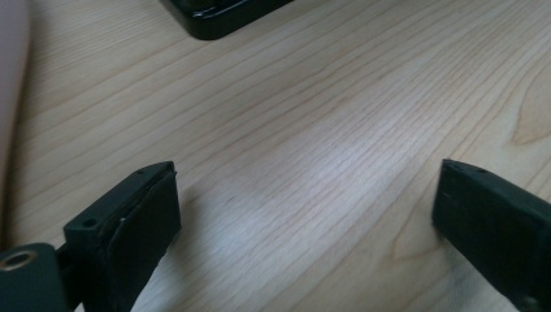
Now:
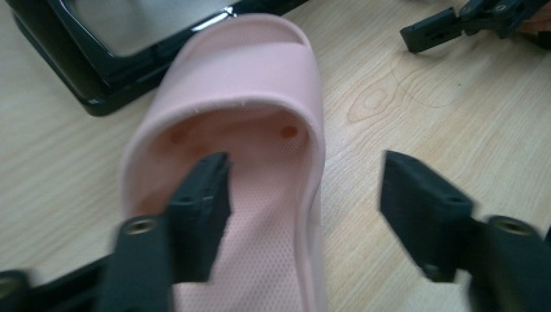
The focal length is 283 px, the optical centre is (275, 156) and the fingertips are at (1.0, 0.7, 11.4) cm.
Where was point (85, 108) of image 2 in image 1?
[186, 27]
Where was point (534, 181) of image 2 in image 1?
out of view
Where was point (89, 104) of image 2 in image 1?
[193, 19]
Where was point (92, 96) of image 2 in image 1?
[202, 8]
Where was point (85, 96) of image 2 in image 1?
[192, 7]
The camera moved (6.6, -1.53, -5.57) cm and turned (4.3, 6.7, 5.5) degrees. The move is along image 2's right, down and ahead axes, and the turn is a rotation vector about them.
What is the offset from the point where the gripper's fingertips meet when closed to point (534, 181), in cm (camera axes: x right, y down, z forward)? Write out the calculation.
Same point in image 1: out of view, so can't triangulate
Estimated depth ≈ 18.4 cm
Right of the camera ≈ 17.0 cm
Down from the camera ≈ 1.6 cm
Offset = (right, down, depth) - fingertips = (17.0, 1.6, 18.4) - (1.0, 0.7, 11.4) = (16.0, 0.9, 7.0) cm
Is that point where the fingertips would close? no
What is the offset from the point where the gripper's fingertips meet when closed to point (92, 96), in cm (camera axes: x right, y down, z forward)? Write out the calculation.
Same point in image 1: (202, 8)
Lens distortion: small
With the camera's turn undone = (202, 8) rotated by (-4.3, -6.7, -5.5) degrees = (156, 38)
Disparity in x = 156 - 92 = 64 px
Pixels from centre = 156 - 275 = -119 px
Depth = (focal length * move right - pixels from centre * move ahead) / disparity = (283 * 6.6 - (-119) * (-5.57)) / 64 = (1867.8 - 662.83) / 64 = 1204.97 / 64 = 18.8 cm
Right of the camera = (x - centre x) * depth / focal length = (92 - 275) * 18.8 / 283 = -12.2 cm
Down from the camera = (y - centre y) * depth / focal length = (96 - 156) * 18.8 / 283 = -4.0 cm
Offset = (right, down, depth) - fingertips = (-12.2, -4.0, 18.8) - (1.0, 0.7, 11.4) = (-13.2, -4.7, 7.4) cm
Is that point where the fingertips would close? no
